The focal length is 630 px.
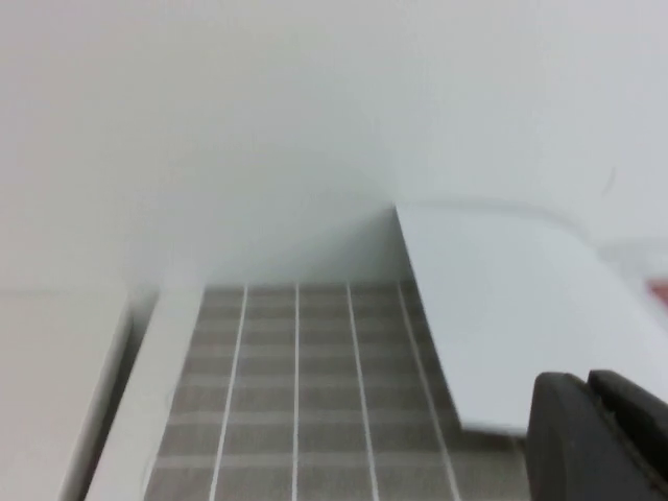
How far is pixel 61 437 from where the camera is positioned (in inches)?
16.54

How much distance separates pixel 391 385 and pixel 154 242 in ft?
0.866

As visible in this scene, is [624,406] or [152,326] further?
[152,326]

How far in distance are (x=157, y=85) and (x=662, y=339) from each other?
1.401 feet

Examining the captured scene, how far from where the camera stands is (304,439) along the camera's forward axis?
41.8 centimetres

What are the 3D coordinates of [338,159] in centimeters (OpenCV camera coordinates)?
(0.8, -9.0, 56.4)

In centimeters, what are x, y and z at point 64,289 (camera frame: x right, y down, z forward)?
(-25.1, 2.9, 60.0)

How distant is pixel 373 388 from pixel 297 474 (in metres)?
0.097

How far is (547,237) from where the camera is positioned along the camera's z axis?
1.879 ft

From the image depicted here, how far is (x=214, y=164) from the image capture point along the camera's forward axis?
556mm

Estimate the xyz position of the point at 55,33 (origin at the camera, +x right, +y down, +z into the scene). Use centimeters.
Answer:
(-21.1, -17.3, 48.8)

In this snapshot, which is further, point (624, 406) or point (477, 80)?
point (477, 80)

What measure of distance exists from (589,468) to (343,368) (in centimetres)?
41.5

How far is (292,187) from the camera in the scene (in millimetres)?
574

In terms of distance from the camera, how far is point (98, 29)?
19.30 inches

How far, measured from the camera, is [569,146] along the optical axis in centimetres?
57.5

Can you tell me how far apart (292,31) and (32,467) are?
1.194ft

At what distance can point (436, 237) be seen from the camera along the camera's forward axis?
1.847 feet

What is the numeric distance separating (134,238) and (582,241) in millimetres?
428

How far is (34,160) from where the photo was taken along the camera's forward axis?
536 mm
